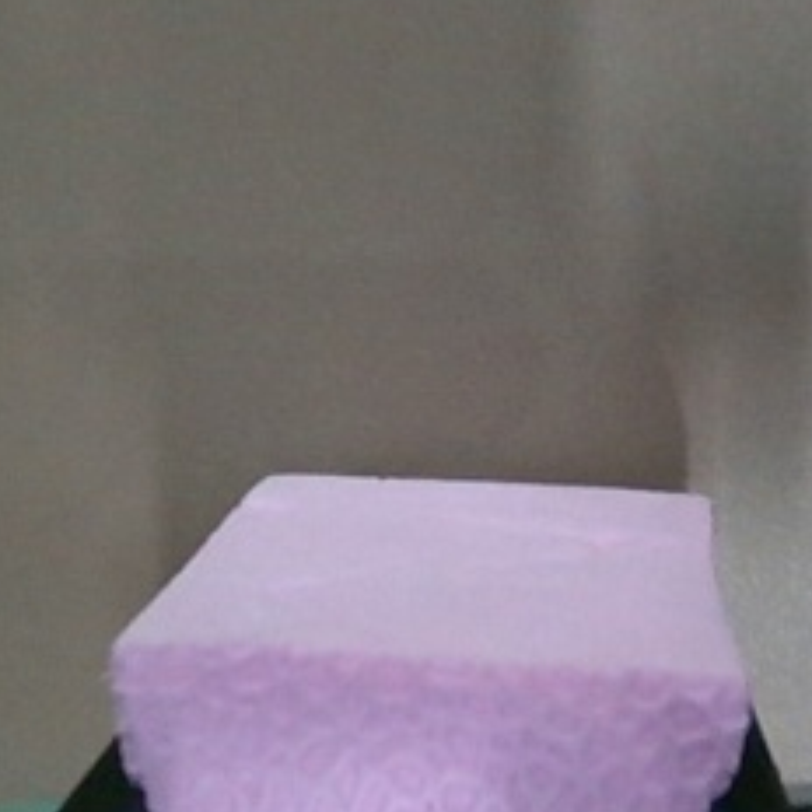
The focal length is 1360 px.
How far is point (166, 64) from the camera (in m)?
0.196
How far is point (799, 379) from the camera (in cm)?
18.7
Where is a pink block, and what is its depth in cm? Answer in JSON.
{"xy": [435, 719], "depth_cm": 12.3}
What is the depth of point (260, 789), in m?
0.123
